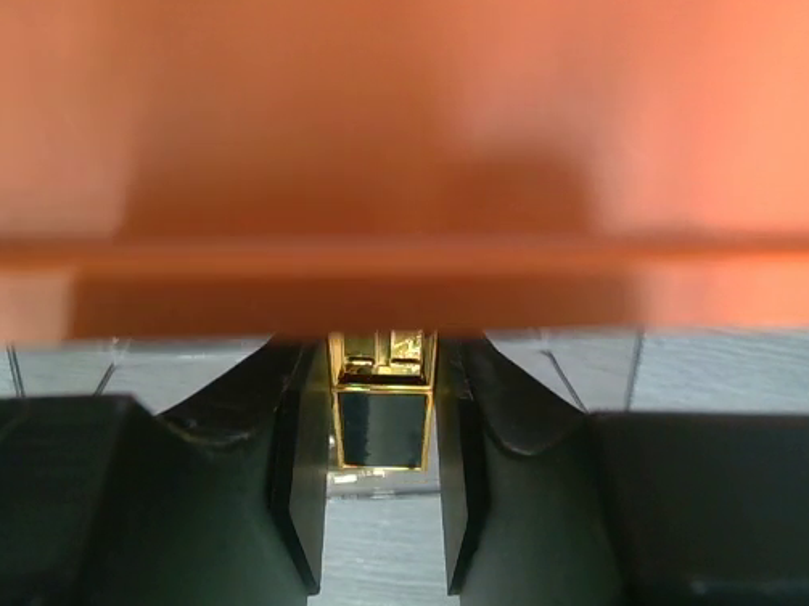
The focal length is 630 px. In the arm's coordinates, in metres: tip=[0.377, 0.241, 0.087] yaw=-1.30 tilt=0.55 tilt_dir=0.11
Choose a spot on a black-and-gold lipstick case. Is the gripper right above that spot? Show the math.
Black-and-gold lipstick case: at (383, 426)
Where the gripper would land: (386, 311)
Error right in the picture ≈ -0.002 m
Error up in the picture ≈ -0.018 m
Picture right, in the arm's axes = (cos(yaw), sin(yaw)) = (cos(-1.30), sin(-1.30)) = (0.267, -0.964)
Picture up, in the arm's axes = (-sin(yaw), cos(yaw)) = (0.964, 0.267)
Move = error right * picture right + error up * picture up = -0.002 * (0.267, -0.964) + (-0.018) * (0.964, 0.267) = (-0.018, -0.003) m
New position = tip + move = (0.377, 0.241) + (-0.018, -0.003) = (0.359, 0.238) m
Length of the move = sqrt((-0.018)^2 + (-0.003)^2) = 0.018 m
Lined up (within 0.02 m)? 0.018 < 0.02, so yes
